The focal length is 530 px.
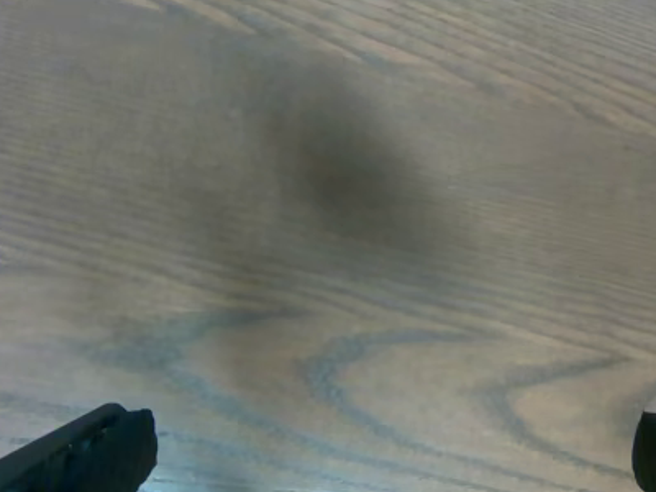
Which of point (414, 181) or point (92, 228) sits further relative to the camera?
point (414, 181)

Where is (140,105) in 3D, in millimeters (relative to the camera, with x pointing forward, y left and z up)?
(347, 114, 87)

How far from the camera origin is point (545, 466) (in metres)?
0.31

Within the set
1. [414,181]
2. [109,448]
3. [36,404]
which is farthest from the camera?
[414,181]

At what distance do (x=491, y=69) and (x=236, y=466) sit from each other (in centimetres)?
32.0

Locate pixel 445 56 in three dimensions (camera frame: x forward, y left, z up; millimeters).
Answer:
(389, -88, 141)

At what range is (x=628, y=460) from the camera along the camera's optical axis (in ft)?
1.05

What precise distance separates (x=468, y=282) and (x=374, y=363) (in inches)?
3.20

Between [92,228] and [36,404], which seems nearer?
[36,404]

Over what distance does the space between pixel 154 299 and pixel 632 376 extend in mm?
308

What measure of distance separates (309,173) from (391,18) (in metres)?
0.14

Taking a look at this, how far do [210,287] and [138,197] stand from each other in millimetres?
69

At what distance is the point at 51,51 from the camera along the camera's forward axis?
0.35 m

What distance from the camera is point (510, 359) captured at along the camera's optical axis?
1.081 ft

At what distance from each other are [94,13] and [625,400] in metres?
0.43

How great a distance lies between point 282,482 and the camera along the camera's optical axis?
29.6 cm

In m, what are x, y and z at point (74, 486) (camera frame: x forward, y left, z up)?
(0.084, 0.037, -0.036)

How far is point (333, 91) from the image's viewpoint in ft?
1.21

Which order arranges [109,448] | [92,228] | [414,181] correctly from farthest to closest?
[414,181], [92,228], [109,448]

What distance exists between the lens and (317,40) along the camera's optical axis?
1.239 ft

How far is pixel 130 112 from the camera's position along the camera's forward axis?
0.34 m

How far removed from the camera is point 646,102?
1.323 feet
